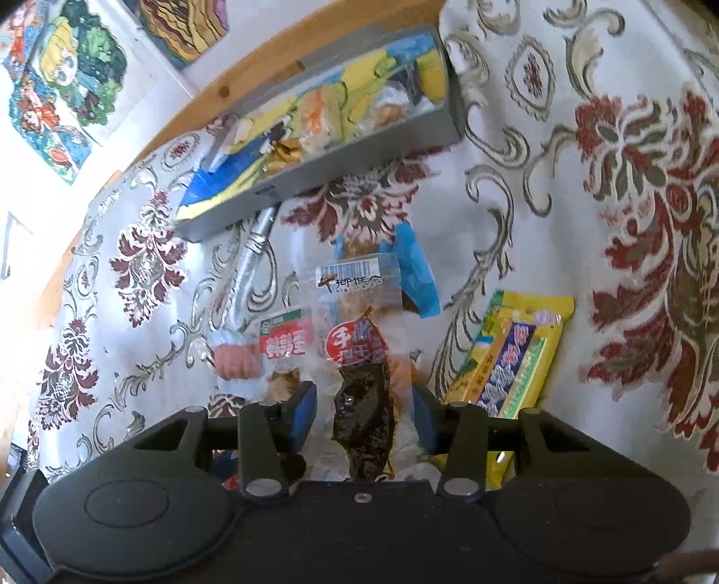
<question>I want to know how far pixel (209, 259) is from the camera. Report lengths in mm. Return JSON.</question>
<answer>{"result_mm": 403}</answer>
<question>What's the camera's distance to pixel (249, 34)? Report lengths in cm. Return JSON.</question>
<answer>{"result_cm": 39.7}</answer>
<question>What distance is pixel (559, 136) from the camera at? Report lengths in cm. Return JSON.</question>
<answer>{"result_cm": 16.5}</answer>
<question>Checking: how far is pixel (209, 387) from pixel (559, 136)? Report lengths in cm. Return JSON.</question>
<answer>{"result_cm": 38.5}</answer>
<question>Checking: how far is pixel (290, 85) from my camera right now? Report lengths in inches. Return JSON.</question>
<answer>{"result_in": 16.6}</answer>
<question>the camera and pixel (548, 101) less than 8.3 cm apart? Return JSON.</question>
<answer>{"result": false}</answer>
